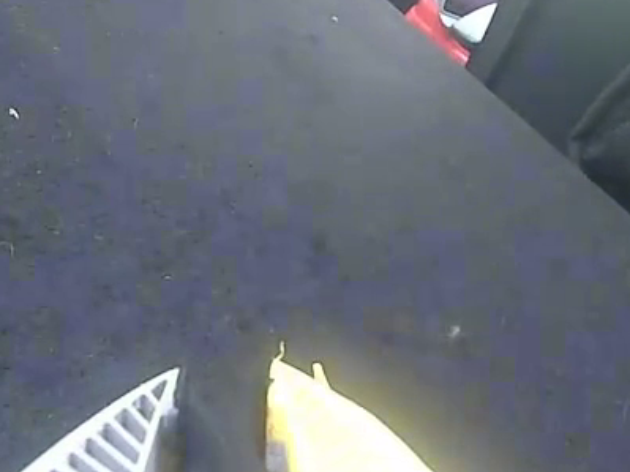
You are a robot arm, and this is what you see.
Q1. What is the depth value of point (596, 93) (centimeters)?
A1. 61.8

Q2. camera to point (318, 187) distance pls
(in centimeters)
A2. 35.0

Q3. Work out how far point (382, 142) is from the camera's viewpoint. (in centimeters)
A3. 40.3

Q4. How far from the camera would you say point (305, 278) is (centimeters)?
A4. 30.2

